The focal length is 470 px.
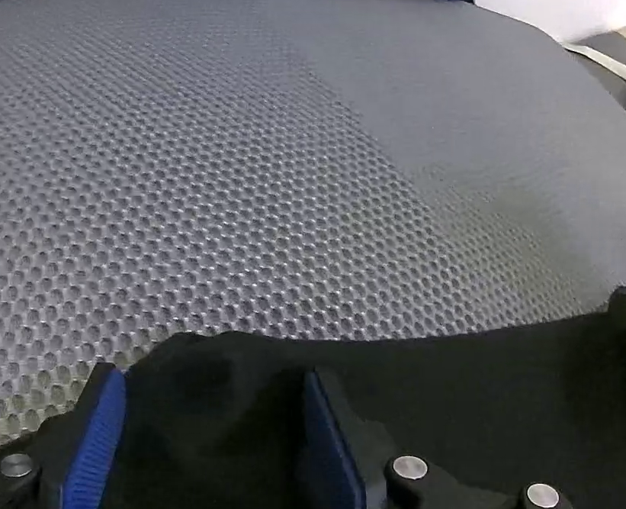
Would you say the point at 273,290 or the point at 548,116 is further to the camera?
the point at 548,116

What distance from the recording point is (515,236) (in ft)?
0.770

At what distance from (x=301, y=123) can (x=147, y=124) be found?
0.243ft

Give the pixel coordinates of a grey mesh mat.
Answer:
[133,165]

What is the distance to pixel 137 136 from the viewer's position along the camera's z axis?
0.595 ft

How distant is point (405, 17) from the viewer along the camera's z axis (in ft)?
1.176

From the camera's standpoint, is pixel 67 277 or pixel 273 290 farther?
pixel 273 290

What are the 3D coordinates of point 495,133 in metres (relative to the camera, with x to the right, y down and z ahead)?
(0.125, -0.078, 0.291)

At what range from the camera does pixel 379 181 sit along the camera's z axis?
0.217 meters

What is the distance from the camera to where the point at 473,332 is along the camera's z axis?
0.583 feet

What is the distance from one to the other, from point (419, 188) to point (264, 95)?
0.292 feet

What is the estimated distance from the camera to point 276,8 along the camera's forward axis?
0.291m

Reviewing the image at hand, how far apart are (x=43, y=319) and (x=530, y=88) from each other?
41.1 cm

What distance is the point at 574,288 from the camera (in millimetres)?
233

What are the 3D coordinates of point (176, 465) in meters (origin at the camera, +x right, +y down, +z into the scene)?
(-0.033, 0.055, 0.110)

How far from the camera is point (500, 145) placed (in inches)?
11.21

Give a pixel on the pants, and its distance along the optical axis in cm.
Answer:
(476, 409), 15.5 cm

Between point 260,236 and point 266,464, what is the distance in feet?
0.279

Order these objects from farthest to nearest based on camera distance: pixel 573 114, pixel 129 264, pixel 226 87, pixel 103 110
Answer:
1. pixel 573 114
2. pixel 226 87
3. pixel 103 110
4. pixel 129 264
